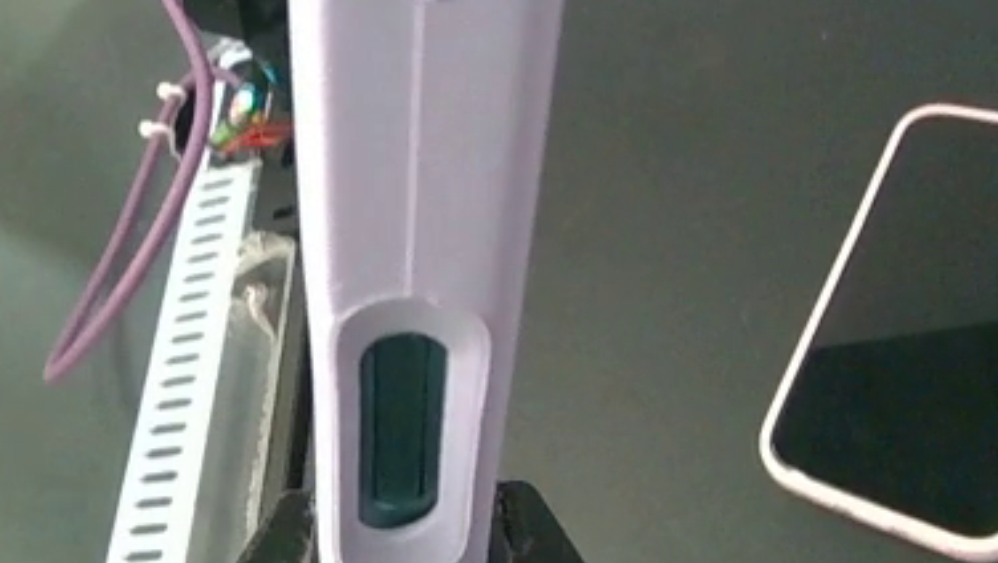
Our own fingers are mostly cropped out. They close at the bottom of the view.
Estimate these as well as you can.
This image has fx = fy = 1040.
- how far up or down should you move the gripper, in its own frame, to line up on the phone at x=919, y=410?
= down by 12.9 centimetres
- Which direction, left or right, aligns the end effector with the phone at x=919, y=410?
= right
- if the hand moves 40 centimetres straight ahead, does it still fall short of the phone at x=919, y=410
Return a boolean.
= false
